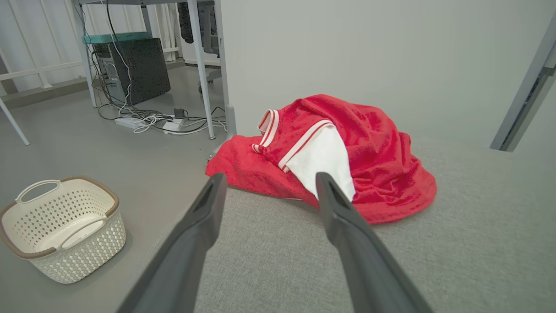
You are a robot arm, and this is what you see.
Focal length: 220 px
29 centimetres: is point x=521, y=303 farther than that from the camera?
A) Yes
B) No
B) No
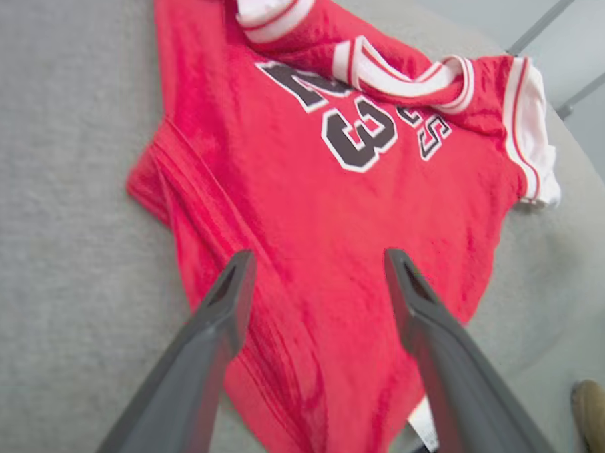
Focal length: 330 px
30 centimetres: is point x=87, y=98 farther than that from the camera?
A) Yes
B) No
B) No
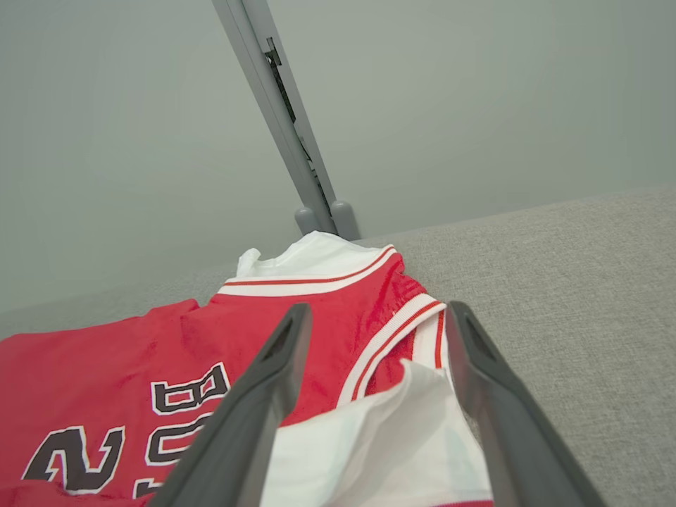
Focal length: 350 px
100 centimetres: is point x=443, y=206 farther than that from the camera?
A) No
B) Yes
A) No
